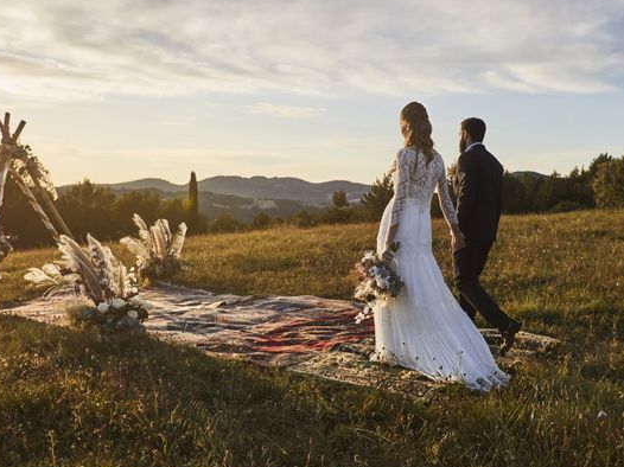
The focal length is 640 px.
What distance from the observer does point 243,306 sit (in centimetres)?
1120

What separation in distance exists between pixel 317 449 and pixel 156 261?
966 cm

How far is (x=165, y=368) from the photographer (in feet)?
22.6

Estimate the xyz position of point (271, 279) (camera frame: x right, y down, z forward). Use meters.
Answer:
(-0.88, 0.97, 13.57)

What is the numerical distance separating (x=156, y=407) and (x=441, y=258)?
33.6 feet

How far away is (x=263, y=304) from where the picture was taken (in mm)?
11290

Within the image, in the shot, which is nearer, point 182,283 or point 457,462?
point 457,462

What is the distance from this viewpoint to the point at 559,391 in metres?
6.21

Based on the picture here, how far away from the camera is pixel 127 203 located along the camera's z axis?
1841 inches

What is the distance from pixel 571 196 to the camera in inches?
1442

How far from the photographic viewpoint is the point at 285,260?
15450 mm

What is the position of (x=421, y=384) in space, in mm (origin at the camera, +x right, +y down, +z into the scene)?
(1133, 1565, 6657)

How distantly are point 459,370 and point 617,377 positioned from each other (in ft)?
6.26

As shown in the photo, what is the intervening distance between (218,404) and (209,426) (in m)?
0.74

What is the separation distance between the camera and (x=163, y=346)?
25.9 ft

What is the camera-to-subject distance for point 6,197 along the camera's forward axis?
1444 inches

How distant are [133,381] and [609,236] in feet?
45.8

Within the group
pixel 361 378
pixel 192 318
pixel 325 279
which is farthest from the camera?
pixel 325 279

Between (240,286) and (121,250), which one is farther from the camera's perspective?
(121,250)

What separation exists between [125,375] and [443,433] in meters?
3.28

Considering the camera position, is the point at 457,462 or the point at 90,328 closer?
the point at 457,462

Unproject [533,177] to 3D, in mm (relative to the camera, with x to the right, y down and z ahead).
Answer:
(13865, -3542, 40298)

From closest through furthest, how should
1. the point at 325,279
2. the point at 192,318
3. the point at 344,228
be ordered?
the point at 192,318
the point at 325,279
the point at 344,228
